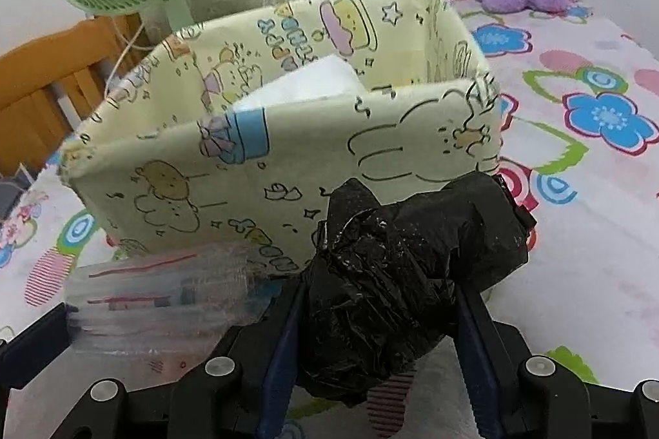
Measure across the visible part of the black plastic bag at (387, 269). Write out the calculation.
True span ≈ 4.9 cm
Edge pixels: (329, 206), (446, 332)
Span in the image = √((446 − 329)² + (332 − 206)²) = 172 px
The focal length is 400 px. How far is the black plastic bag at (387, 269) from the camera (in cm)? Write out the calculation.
Distance from the camera = focal length × true span / span in the image = 400 × 4.9 / 172 = 11.4 cm
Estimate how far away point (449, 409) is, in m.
0.129
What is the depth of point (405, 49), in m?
0.259
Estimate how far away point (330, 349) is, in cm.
10.0
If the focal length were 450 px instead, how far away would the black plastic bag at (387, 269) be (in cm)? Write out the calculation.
Distance from the camera = focal length × true span / span in the image = 450 × 4.9 / 172 = 12.8 cm
